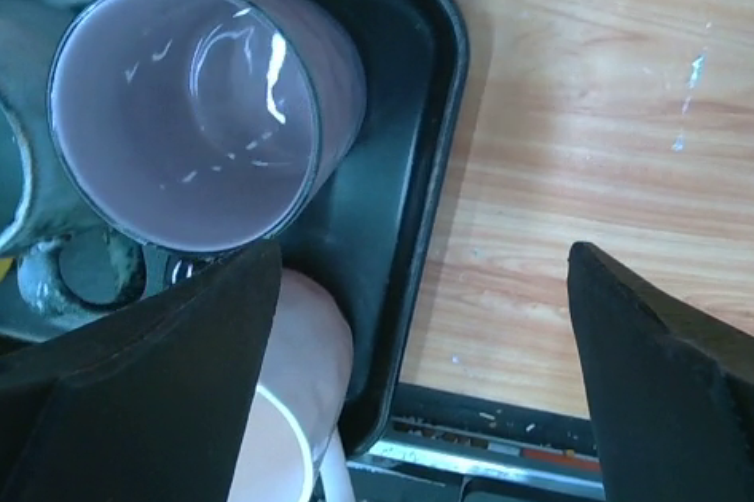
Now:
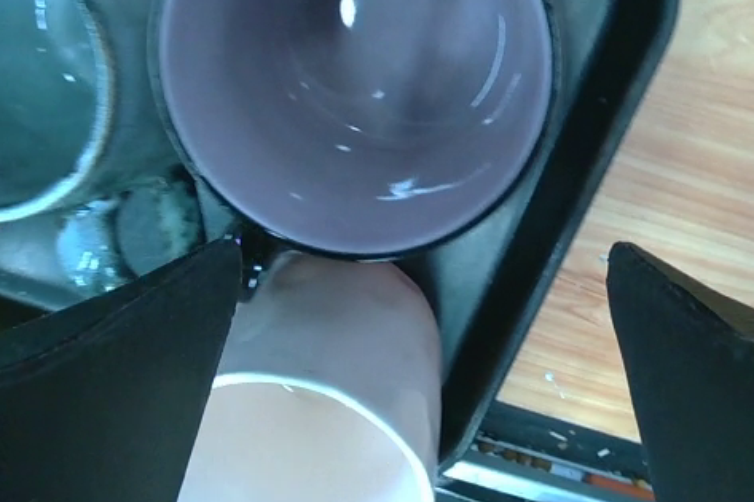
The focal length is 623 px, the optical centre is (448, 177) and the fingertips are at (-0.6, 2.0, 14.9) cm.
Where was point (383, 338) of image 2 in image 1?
[286, 336]
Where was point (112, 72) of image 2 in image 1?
[28, 149]
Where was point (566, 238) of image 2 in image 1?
[423, 236]
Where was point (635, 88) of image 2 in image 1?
[449, 108]
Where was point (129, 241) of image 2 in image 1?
[71, 273]
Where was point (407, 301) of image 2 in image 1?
[308, 303]
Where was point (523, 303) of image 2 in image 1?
[403, 296]
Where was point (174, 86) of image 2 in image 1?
[71, 152]
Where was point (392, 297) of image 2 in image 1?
[293, 299]
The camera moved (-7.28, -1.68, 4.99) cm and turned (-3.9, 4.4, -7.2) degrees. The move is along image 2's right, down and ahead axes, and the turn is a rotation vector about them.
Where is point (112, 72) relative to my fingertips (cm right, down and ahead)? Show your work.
Match in image 1: (28, 149)
Lens distortion: small
Without the rotation = (28, 149) rotated by (3.9, -4.4, 7.2) degrees = (-39, 44)
Parallax in x = -39 − 112 = -151 px
Pixels from centre = -39 − 448 = -487 px
Depth = (focal length × move right − pixels from centre × move ahead) / parallax = (623 × (-7.28) − (-487) × 4.99) / (-151) = (-4535.44 − (-2430.13)) / (-151) = -2105.31 / (-151) = 13.9 cm
Right of the camera = (x − centre x) × depth / focal length = (112 − 448) × 13.9 / 623 = -7.5 cm
Down from the camera = (y − centre y) × depth / focal length = (72 − 177) × 13.9 / 623 = -2.3 cm
Offset = (right, down, depth) − fingertips = (-7.5, -2.3, 13.9) − (-0.6, 2.0, 14.9) = (-6.9, -4.3, -1.0) cm
Between the fingers? no
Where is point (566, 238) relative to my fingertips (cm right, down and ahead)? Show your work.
Match in image 1: (423, 236)
Lens distortion: small
Without the rotation = (423, 236) rotated by (3.9, -4.4, 7.2) degrees = (371, 187)
Parallax in x = 371 − 566 = -195 px
Pixels from centre = 371 − 448 = -77 px
Depth = (focal length × move right − pixels from centre × move ahead) / parallax = (623 × (-7.28) − (-77) × 4.99) / (-195) = (-4535.44 − (-384.23)) / (-195) = -4151.21 / (-195) = 21.3 cm
Right of the camera = (x − centre x) × depth / focal length = (566 − 448) × 21.3 / 623 = 4.0 cm
Down from the camera = (y − centre y) × depth / focal length = (238 − 177) × 21.3 / 623 = 2.1 cm
Offset = (right, down, depth) − fingertips = (4.0, 2.1, 21.3) − (-0.6, 2.0, 14.9) = (4.6, 0.1, 6.4) cm
Between the fingers? no
